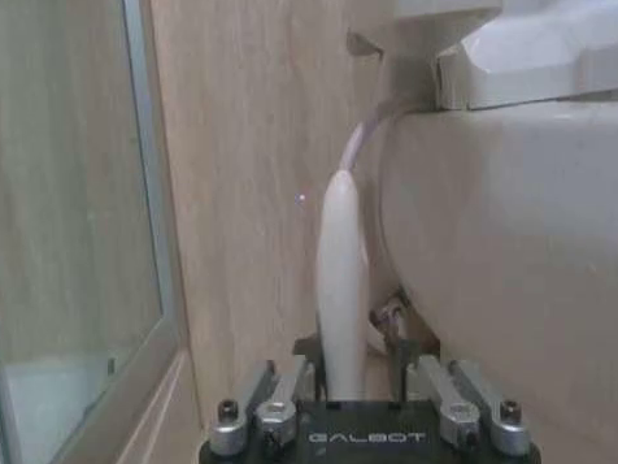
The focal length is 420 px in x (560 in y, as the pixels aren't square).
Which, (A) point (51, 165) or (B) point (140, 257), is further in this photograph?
(B) point (140, 257)

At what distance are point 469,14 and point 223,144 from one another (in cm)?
51.8

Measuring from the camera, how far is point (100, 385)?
59.2 centimetres

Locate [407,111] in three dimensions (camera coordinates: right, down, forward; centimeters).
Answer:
(11.1, -10.4, 47.5)

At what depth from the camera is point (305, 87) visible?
691 millimetres

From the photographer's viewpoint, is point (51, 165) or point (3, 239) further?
point (51, 165)

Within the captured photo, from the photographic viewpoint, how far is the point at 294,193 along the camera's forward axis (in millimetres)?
701

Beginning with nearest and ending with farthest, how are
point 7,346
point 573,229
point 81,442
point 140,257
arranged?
point 573,229 → point 7,346 → point 81,442 → point 140,257

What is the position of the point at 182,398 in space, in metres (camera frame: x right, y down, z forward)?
(-0.210, 0.206, 0.719)

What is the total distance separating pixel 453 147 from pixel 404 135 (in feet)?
0.375

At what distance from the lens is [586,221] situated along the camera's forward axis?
0.740 feet

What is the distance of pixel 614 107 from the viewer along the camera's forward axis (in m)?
0.214

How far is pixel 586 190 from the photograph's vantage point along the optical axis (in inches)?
8.83

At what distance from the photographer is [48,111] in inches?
19.52

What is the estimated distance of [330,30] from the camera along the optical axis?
2.257ft

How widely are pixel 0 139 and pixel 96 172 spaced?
0.574ft

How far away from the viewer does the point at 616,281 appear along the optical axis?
0.698ft

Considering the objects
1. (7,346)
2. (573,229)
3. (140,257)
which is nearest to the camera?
(573,229)

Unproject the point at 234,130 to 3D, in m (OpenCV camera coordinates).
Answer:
(-0.122, -0.124, 0.694)

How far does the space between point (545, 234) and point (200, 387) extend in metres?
0.600

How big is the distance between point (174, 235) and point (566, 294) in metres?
0.594

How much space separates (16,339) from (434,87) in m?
0.462

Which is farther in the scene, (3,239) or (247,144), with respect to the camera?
(247,144)
